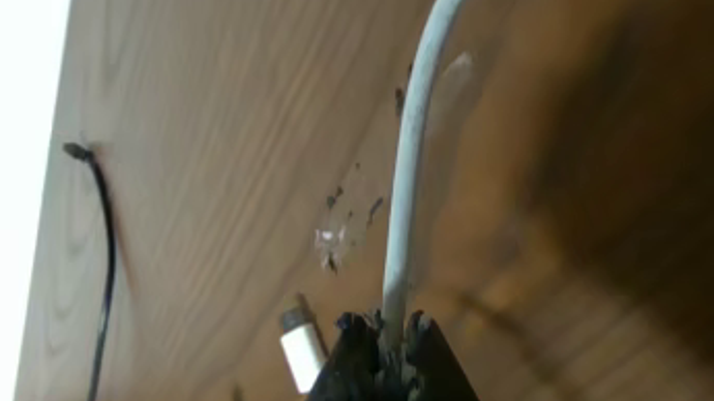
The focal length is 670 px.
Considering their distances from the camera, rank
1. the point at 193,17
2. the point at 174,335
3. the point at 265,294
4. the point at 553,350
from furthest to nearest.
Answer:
the point at 174,335, the point at 193,17, the point at 265,294, the point at 553,350

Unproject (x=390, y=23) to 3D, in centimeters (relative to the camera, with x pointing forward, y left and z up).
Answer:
(15.3, -0.8, 4.1)

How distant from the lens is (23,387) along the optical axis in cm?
89.9

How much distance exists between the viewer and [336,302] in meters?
0.188

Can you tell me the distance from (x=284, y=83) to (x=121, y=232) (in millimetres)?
225

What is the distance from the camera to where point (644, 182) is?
0.336 feet

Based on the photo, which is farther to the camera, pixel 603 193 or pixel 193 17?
pixel 193 17

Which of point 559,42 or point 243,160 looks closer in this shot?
point 559,42

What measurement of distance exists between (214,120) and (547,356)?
165mm

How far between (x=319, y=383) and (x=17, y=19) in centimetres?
46.3

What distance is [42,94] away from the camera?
0.521 m

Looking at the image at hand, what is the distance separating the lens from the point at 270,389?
233mm

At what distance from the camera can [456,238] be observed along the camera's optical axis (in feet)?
0.465

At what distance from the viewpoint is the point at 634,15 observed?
10.0 centimetres

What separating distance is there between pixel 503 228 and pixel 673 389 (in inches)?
1.60

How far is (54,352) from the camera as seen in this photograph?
2.086ft

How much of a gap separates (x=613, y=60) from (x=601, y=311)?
0.136 feet

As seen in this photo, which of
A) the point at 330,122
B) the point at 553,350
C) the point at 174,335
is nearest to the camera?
the point at 553,350

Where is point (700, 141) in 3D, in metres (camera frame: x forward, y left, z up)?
(0.094, -0.049, 0.008)

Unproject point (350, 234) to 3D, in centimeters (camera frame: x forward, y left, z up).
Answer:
(17.8, 0.1, -0.9)

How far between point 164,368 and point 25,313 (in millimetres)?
546

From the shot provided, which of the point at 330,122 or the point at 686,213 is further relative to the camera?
the point at 330,122

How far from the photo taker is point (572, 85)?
111mm
